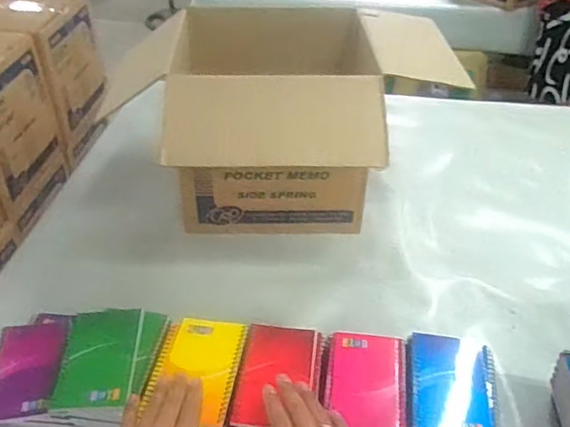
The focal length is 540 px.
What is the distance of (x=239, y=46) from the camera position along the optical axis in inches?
40.67

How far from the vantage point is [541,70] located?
1.95 m

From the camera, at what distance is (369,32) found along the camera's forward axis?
36.20 inches

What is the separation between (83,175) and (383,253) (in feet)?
1.90

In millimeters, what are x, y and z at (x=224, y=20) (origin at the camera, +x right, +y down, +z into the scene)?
(-113, -361, 1003)

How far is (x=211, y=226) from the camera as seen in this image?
93.3cm

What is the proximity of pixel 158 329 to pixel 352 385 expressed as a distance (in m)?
0.24

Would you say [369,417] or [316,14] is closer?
[369,417]

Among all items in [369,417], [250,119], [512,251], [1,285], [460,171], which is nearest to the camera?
[369,417]

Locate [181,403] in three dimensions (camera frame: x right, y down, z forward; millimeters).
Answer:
(-102, 188, 539)

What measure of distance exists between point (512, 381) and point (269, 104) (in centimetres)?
48.8

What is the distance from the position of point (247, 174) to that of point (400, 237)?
28.7 centimetres

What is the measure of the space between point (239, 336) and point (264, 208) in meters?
0.30

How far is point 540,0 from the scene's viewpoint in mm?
1893

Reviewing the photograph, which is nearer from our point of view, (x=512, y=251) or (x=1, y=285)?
(x=1, y=285)

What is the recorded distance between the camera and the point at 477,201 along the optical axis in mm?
1054

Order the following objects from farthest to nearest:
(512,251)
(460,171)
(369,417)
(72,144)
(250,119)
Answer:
(72,144), (460,171), (512,251), (250,119), (369,417)

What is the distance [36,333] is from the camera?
2.307 feet

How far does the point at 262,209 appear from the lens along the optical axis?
90.9cm

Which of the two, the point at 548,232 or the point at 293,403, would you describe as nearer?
the point at 293,403

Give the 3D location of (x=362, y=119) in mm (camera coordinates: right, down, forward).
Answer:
(103, -125, 715)

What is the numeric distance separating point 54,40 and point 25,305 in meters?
0.74

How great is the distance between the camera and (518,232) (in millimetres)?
1003
